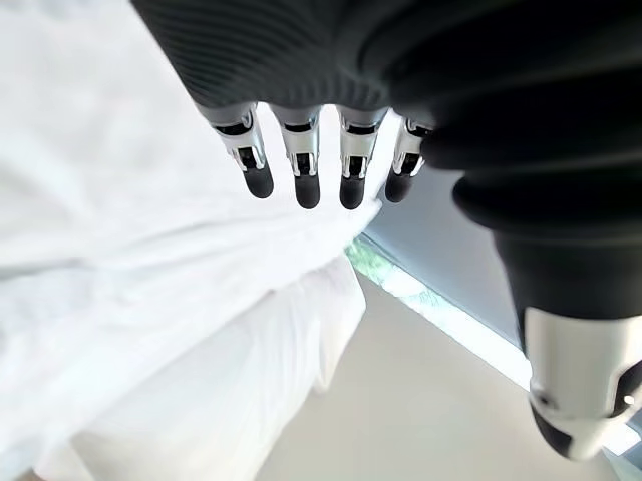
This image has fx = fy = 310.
In this image, the depth of the spot at pixel (278, 78) is roughly 71 millimetres.
The image puts the spot at pixel (322, 90) at a depth of 73 millimetres.
Looking at the spot at pixel (59, 228) and the spot at pixel (294, 52), the camera sits closer to the spot at pixel (294, 52).
The range from the camera to the spot at pixel (77, 35) is 165 millimetres.
Of the spot at pixel (17, 70) and the spot at pixel (324, 85), the lower depth value goes to the spot at pixel (324, 85).
As the crow flies, the spot at pixel (294, 52) to the spot at pixel (322, 90) is 14 millimetres.
